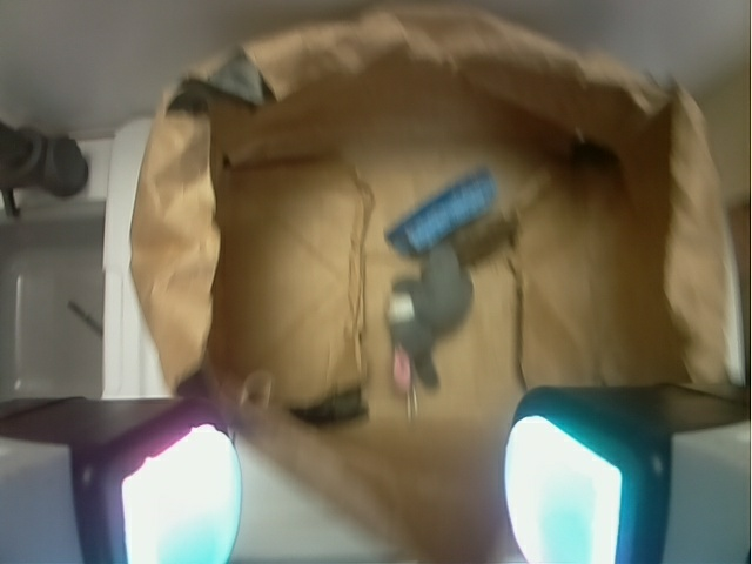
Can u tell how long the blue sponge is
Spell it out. seven centimetres
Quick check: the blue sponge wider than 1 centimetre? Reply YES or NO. YES
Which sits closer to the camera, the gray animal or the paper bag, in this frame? the paper bag
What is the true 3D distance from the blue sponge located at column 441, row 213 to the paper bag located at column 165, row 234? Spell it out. fifteen centimetres
